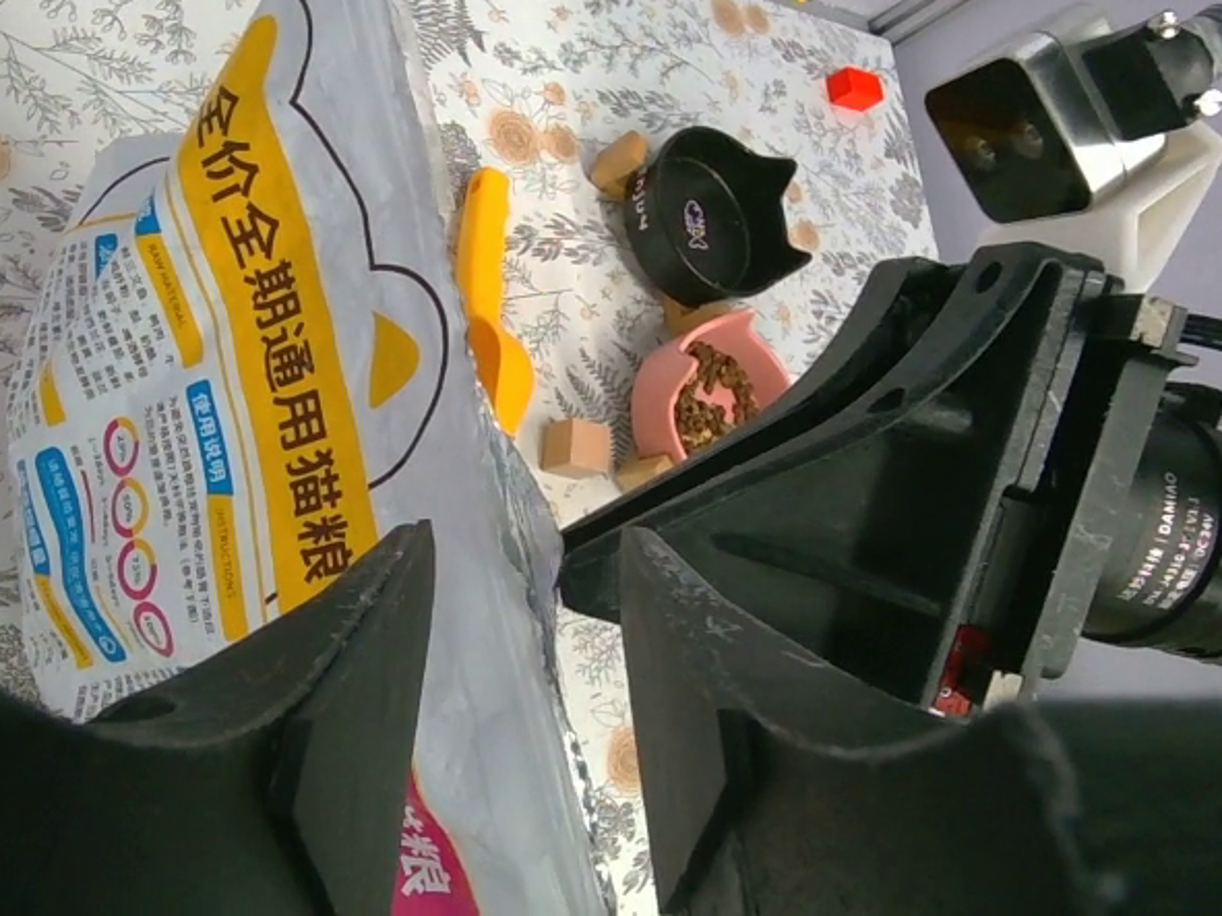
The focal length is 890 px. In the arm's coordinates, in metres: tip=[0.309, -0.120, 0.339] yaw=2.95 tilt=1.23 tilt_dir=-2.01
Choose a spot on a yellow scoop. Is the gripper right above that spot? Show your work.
Yellow scoop: pixel (503, 362)
Spot straight below the gripper: (131, 627)
Offset right in the picture: about 0.163 m
Offset up in the picture: about 0.144 m
Picture right, in the arm's axes = (cos(yaw), sin(yaw)) = (cos(2.95), sin(2.95)) = (-0.982, 0.190)
Picture up, in the arm's axes = (-sin(yaw), cos(yaw)) = (-0.190, -0.982)
Move = offset right * picture right + offset up * picture up = 0.163 * (-0.982, 0.190) + 0.144 * (-0.190, -0.982) = (-0.187, -0.110) m
Goal = tip + move = (0.309, -0.120) + (-0.187, -0.110) = (0.122, -0.230) m
Distance to move = sqrt((-0.187)^2 + (-0.110)^2) = 0.217 m
Lined up (within 0.02 m)? 0.217 >= 0.02, so no
